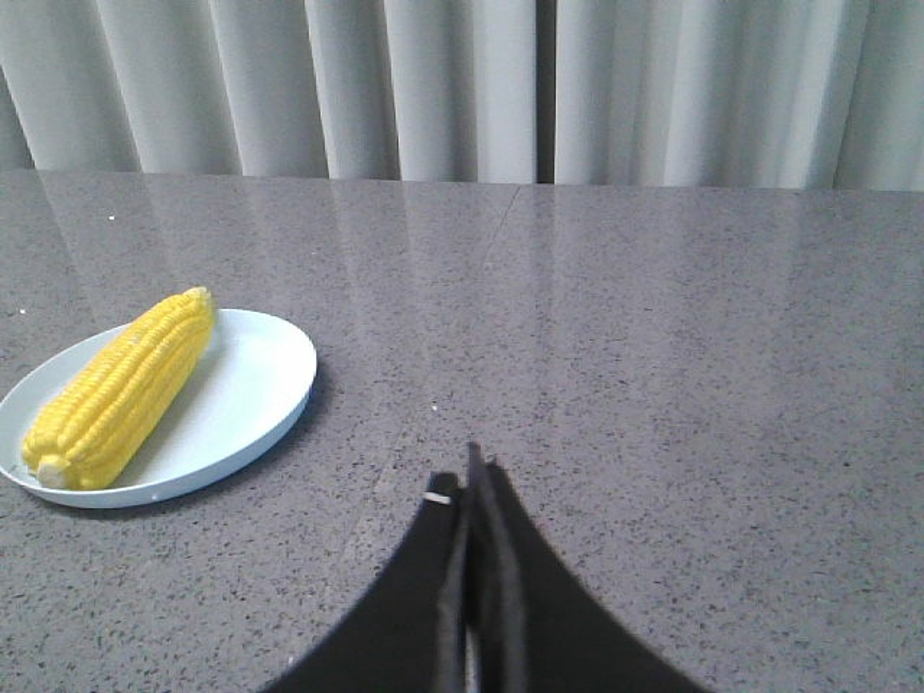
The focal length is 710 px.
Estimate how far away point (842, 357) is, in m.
0.450
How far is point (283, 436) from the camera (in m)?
0.413
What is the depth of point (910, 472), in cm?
36.1
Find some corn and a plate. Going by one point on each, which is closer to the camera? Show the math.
Corn: at (91, 429), depth ≈ 35.9 cm
Plate: at (241, 397), depth ≈ 44.2 cm
Compare the depths: 35.9 < 44.2
Answer: corn
